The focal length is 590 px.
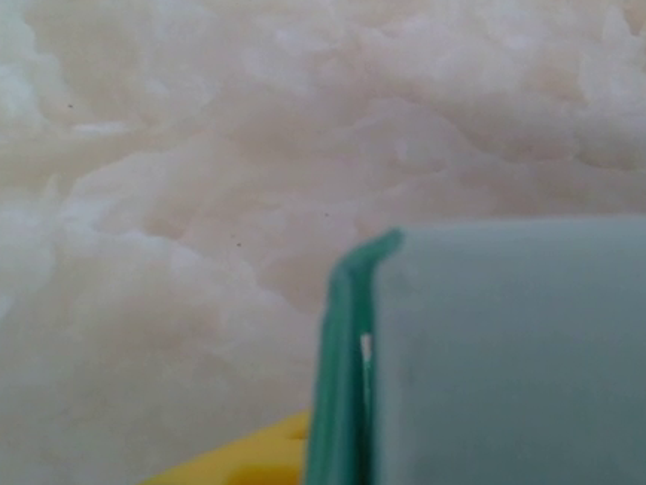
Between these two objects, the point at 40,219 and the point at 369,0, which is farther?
the point at 369,0

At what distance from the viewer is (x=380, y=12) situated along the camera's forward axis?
0.647 ft

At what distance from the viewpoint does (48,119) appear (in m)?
0.17

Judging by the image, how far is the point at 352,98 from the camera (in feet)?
0.59

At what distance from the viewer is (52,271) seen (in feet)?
0.50

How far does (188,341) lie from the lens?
147mm

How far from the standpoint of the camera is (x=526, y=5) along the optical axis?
20.2 centimetres

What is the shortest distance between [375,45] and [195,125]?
0.213 ft

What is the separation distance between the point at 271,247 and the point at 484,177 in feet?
0.22

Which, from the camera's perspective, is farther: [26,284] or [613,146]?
[613,146]

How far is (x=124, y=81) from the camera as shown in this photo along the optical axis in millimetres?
180

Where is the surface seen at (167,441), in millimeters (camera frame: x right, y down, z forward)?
(-35, 45, 137)

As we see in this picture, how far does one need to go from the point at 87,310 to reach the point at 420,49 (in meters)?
0.13

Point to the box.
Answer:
(606, 392)

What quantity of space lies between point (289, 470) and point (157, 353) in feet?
0.27

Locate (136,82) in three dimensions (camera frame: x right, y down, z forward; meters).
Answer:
(-0.056, -0.049, 0.180)

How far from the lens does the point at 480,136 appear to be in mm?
176

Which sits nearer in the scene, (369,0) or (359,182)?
(359,182)
